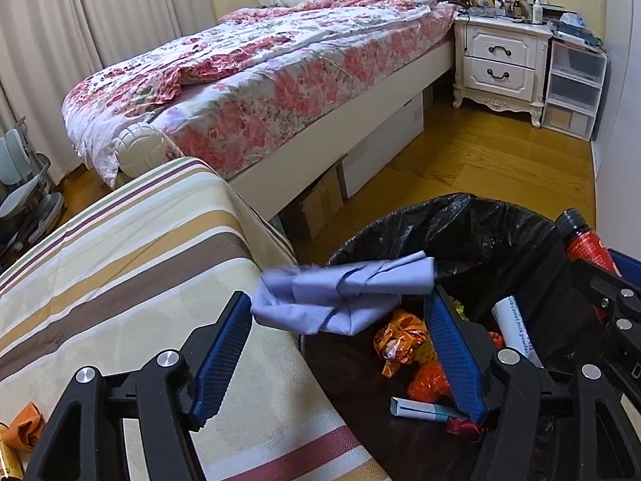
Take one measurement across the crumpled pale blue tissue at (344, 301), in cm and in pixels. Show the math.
Actual size ≈ 2.7 cm
Opposite edges: (340, 265), (348, 336)
Size in the image = √((348 - 340)² + (336 - 265)²) = 71 px
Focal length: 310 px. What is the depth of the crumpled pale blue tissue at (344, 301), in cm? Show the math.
Depth = focal length × actual size / size in the image = 310 × 2.7 / 71 = 11.8 cm
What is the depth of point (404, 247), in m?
0.29
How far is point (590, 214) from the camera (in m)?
0.92
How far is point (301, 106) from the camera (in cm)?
75.2
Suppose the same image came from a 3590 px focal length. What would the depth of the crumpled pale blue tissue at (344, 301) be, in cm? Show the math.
Depth = focal length × actual size / size in the image = 3590 × 2.7 / 71 = 136.5 cm
